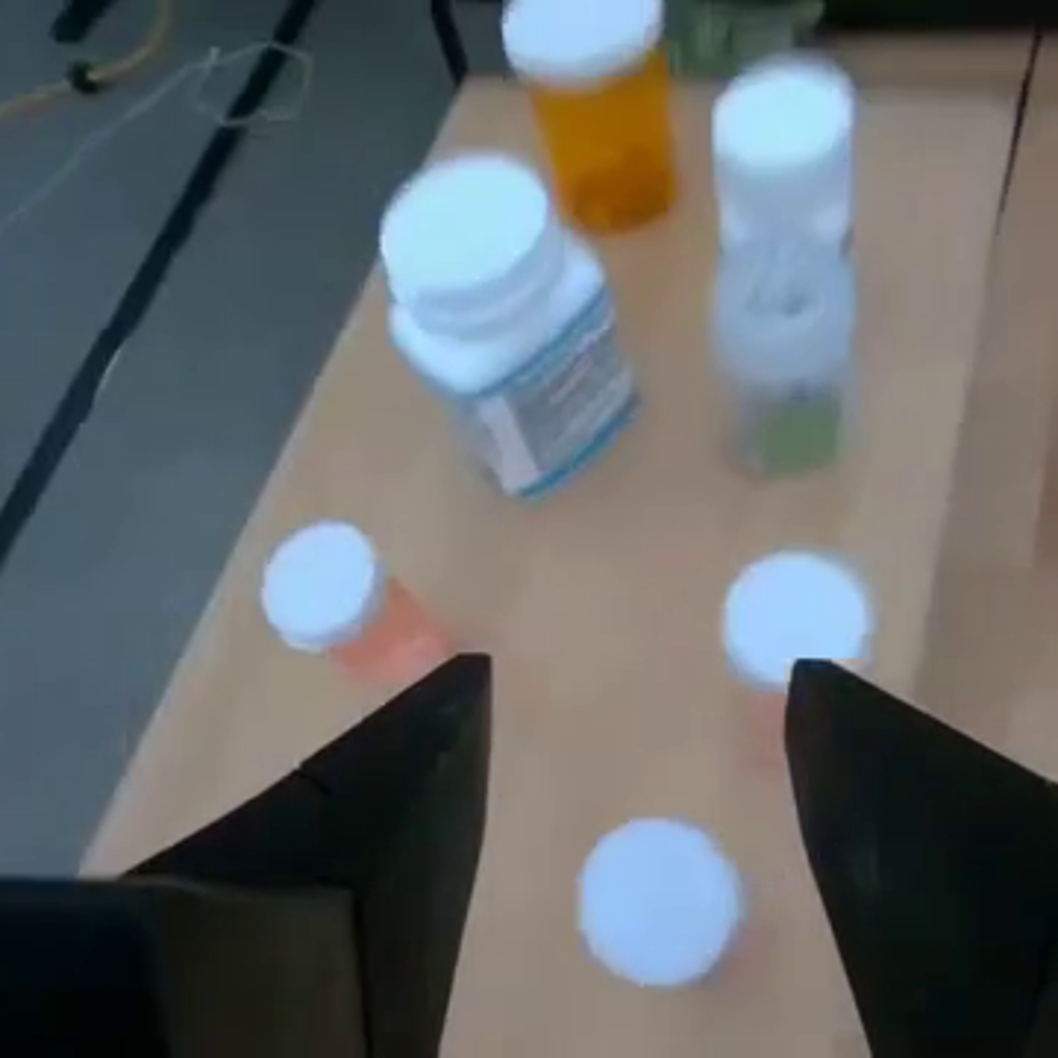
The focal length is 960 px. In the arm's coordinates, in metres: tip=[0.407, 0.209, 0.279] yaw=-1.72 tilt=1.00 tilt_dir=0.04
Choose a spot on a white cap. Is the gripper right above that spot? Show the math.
White cap: at (656, 886)
Where the gripper would land: (764, 949)
Gap right in the image: about -0.017 m
Gap up in the image: about 0.006 m
Image right, in the arm's axes = (cos(yaw), sin(yaw)) = (cos(-1.72), sin(-1.72)) = (-0.149, -0.989)
Image up, in the arm's axes = (-sin(yaw), cos(yaw)) = (0.989, -0.149)
Move = gap right * image right + gap up * image up = -0.017 * (-0.149, -0.989) + 0.006 * (0.989, -0.149) = (0.008, 0.016) m
Goal = tip + move = (0.407, 0.209) + (0.008, 0.016) = (0.415, 0.225) m
Distance to move = sqrt(0.008^2 + 0.016^2) = 0.018 m
Lined up (within 0.02 m)? 0.018 < 0.02, so yes
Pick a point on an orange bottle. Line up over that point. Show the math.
Orange bottle: at (586, 54)
Where the gripper would land: (764, 949)
Gap right in the image: about -0.012 m
Gap up in the image: about 0.218 m
Image right, in the arm's axes = (cos(yaw), sin(yaw)) = (cos(-1.72), sin(-1.72)) = (-0.149, -0.989)
Image up, in the arm's axes = (-sin(yaw), cos(yaw)) = (0.989, -0.149)
Move = gap right * image right + gap up * image up = -0.012 * (-0.149, -0.989) + 0.218 * (0.989, -0.149) = (0.217, -0.021) m
Goal = tip + move = (0.407, 0.209) + (0.217, -0.021) = (0.624, 0.188) m
Distance to move = sqrt(0.217^2 + (-0.021)^2) = 0.218 m
Lined up already (within 0.02 m)? 0.218 >= 0.02, so no
